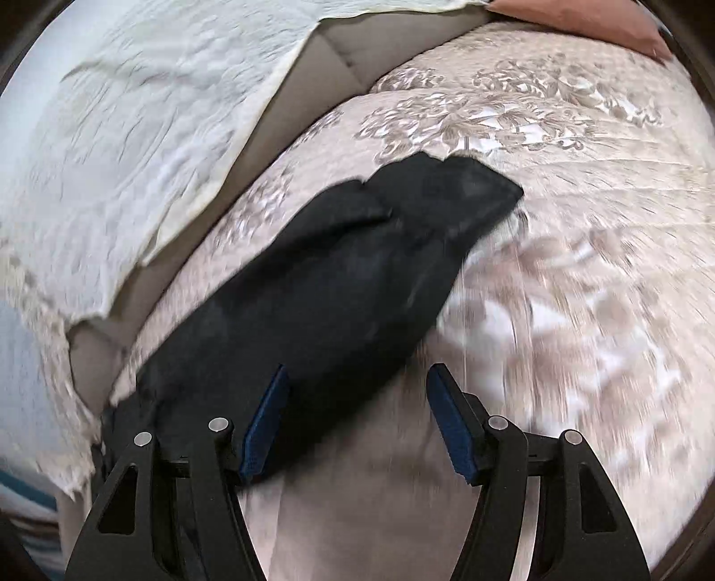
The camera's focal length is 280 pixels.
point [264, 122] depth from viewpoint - 0.344 m.
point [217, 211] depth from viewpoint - 0.378 m.
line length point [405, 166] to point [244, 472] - 0.198 m.
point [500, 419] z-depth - 0.073 m.
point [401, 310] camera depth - 0.130 m.
